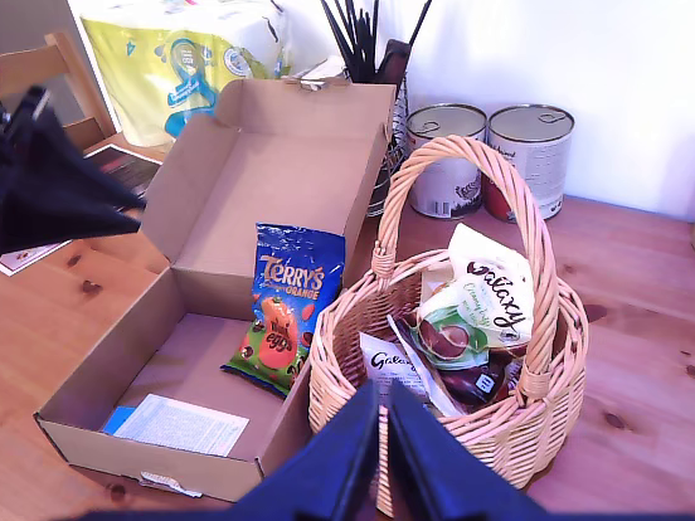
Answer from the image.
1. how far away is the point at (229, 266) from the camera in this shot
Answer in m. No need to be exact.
That's 0.60 m.
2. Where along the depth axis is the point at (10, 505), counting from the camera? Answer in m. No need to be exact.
It's about 0.48 m away.
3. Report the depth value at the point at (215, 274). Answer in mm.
Its depth is about 593 mm.
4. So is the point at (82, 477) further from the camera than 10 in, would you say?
yes
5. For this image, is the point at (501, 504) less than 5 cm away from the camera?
no
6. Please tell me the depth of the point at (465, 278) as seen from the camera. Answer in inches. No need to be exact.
17 in from the camera.
